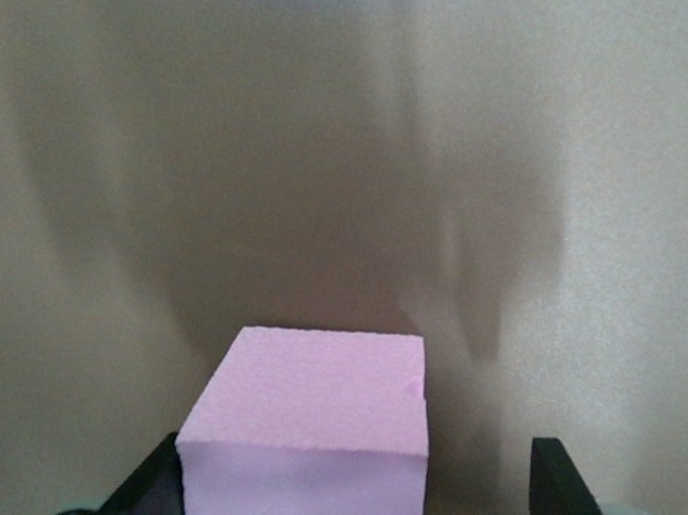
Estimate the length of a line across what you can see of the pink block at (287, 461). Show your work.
True size ≈ 5.6 cm
Opposite edges: (182, 461), (425, 461)
Size in pixels = 425 - 182 = 243 px
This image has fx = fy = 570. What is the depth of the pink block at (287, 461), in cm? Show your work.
Depth = focal length × true size / size in pixels = 570 × 5.6 / 243 = 13.1 cm
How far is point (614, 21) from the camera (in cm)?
15.1
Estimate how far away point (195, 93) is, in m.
0.163
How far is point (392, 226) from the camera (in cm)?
17.2
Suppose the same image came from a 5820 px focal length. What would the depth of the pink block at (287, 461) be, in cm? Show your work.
Depth = focal length × true size / size in pixels = 5820 × 5.6 / 243 = 134.1 cm
